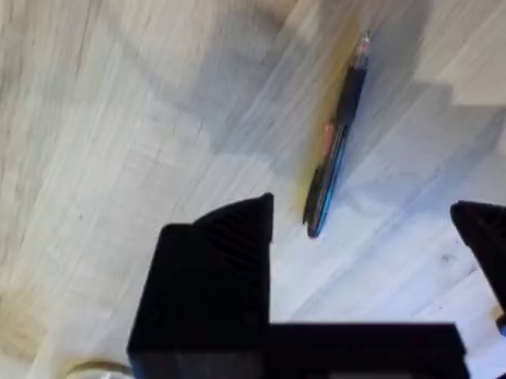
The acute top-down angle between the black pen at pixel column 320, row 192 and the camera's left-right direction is 82°.
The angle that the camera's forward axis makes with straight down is 34°.
